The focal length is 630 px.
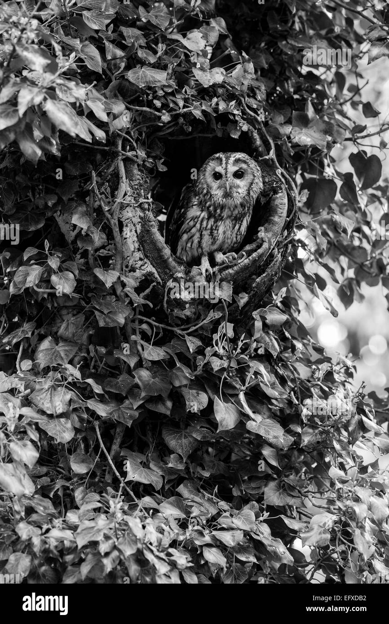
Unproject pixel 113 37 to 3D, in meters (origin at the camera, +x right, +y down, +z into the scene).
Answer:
(-0.28, -0.95, 2.17)

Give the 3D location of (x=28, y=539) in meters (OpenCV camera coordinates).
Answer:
(-0.43, 0.59, 1.61)

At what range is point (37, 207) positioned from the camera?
2.16 m

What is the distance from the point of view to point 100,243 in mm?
2115

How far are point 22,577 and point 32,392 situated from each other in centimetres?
52

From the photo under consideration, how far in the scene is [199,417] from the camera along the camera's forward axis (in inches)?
86.7

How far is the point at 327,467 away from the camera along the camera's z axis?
2.45 meters

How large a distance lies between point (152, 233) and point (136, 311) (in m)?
0.28

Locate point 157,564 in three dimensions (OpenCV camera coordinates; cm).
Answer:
(-9, 64, 157)

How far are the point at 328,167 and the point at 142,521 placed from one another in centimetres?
175

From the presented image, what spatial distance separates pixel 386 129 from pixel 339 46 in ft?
1.78

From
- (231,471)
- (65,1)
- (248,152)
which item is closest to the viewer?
(65,1)

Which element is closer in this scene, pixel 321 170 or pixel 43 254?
pixel 43 254

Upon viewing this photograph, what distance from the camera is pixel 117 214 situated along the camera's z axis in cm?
213

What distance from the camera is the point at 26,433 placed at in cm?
190

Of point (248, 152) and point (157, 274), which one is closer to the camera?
point (157, 274)

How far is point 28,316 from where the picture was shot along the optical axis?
221 cm

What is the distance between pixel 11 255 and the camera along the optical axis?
219cm

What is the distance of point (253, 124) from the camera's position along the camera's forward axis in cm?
242

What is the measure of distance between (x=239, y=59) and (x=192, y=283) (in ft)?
3.42

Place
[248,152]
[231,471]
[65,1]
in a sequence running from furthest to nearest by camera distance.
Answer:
[248,152], [231,471], [65,1]

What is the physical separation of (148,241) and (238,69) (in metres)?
0.78
